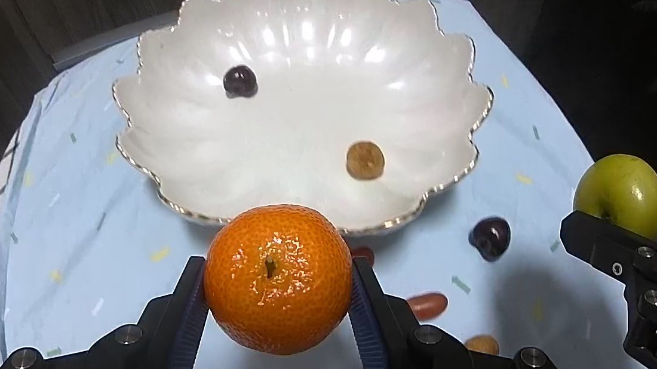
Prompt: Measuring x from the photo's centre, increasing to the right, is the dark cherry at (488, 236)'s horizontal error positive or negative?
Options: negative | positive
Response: positive

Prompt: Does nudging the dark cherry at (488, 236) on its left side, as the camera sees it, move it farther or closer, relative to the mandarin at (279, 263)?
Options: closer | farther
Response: farther

